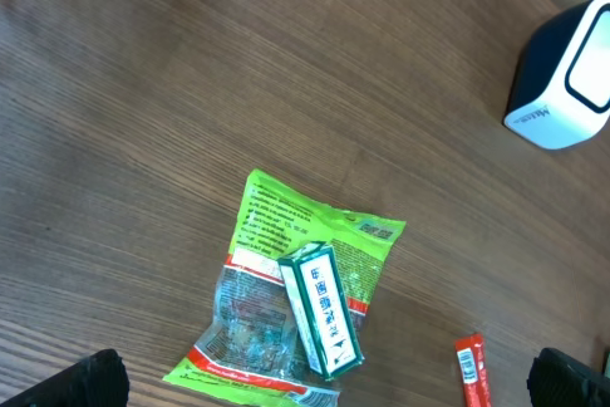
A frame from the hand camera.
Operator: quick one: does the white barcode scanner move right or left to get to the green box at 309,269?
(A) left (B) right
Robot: (A) left
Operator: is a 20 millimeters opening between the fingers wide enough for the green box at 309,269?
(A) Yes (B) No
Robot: (B) No
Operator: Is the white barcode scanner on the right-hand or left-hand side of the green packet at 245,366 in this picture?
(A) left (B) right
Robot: (B) right
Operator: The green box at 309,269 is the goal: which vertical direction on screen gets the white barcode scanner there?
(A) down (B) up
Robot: (A) down
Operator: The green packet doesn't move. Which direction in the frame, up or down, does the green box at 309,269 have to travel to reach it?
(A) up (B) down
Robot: (B) down
